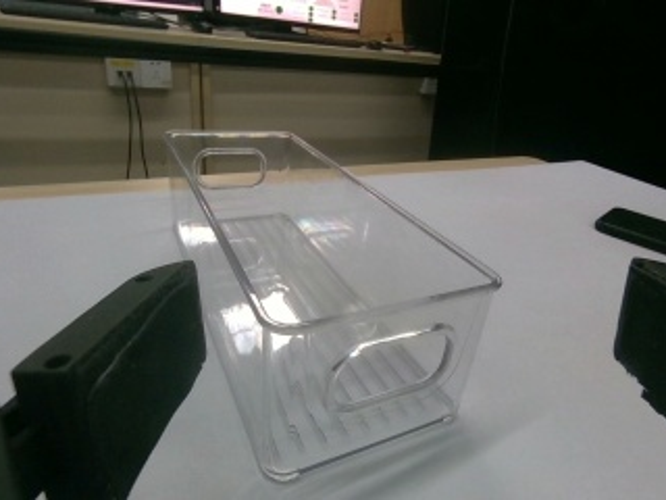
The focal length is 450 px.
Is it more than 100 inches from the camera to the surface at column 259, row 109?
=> No.
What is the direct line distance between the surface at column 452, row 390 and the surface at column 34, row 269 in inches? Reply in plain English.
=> From the surface at column 452, row 390 to the surface at column 34, row 269 it is 10.8 inches.
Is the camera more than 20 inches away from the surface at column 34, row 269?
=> No.
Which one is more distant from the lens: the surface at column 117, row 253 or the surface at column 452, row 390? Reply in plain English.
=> Ranking the surface at column 117, row 253 and the surface at column 452, row 390 by depth, the farther comes out as the surface at column 117, row 253.
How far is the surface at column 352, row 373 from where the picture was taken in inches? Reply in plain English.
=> The distance between the lens and the surface at column 352, row 373 is 8.8 inches.
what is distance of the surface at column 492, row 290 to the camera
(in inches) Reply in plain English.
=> From the look of it, the surface at column 492, row 290 is 6.8 inches from the camera.
